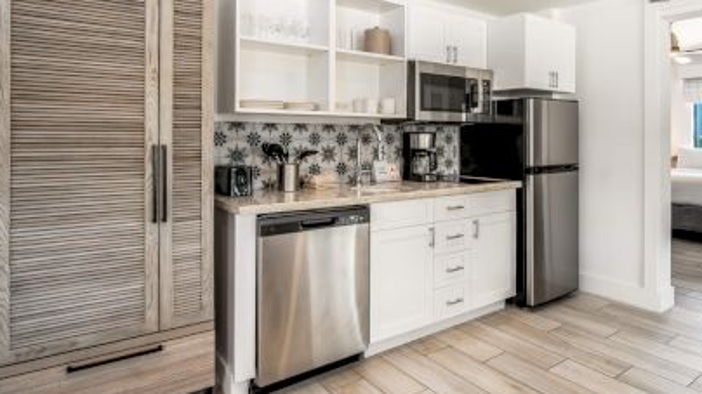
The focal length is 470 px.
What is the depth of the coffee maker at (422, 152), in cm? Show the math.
Edge pixels: (419, 130), (419, 181)
True span ≈ 39.0 cm
Span in pixels = 181 - 130 = 51 px
Distance from the camera = focal length · true span / span in pixels = 470 · 39.0 / 51 = 359.4 cm
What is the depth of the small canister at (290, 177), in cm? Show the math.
Edge pixels: (288, 161), (288, 192)
True span ≈ 18.1 cm
Span in pixels = 192 - 161 = 31 px
Distance from the camera = focal length · true span / span in pixels = 470 · 18.1 / 31 = 274.4 cm
